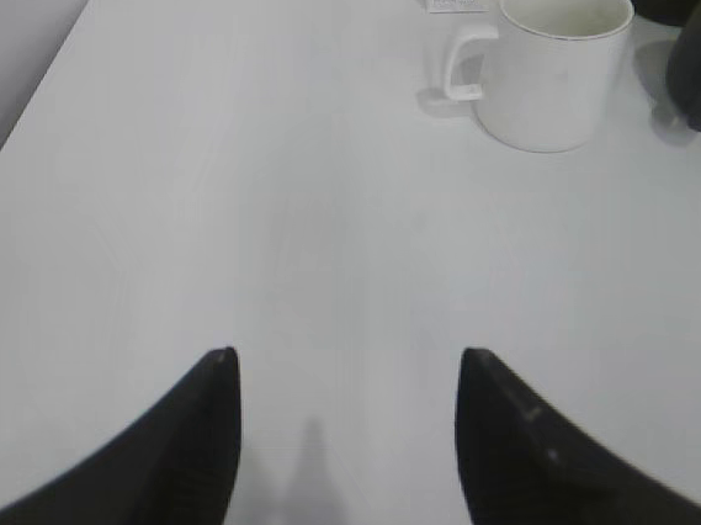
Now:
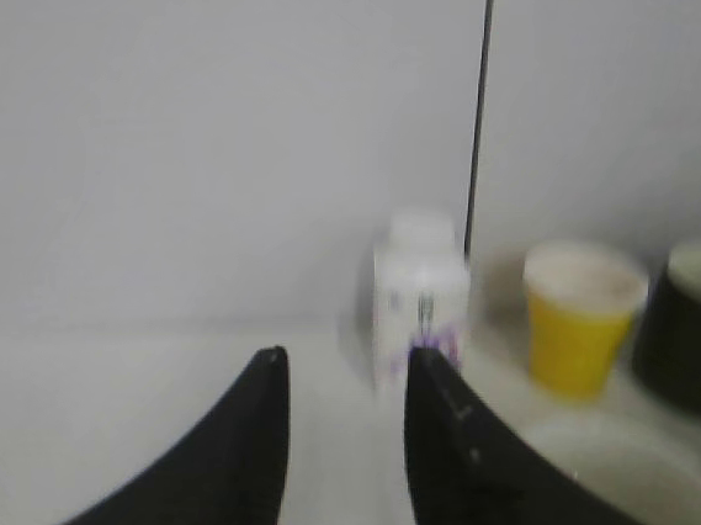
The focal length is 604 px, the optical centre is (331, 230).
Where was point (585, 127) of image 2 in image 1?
out of view
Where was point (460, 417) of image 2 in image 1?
on the gripper
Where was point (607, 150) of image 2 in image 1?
out of view
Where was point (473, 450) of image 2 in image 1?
on the gripper
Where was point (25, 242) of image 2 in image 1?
out of view
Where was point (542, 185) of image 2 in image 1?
out of view
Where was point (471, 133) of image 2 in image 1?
out of view
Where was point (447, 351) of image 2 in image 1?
out of view
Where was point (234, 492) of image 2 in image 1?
on the gripper
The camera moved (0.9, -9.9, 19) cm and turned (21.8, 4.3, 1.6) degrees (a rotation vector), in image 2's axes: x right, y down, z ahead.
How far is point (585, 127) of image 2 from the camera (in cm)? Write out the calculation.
Same point in image 1: out of view, so can't triangulate
Depth ≈ 42.4 cm
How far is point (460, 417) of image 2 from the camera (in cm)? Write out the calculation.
Same point in image 1: it moves with the camera, so can't triangulate
Depth ≈ 8.9 cm
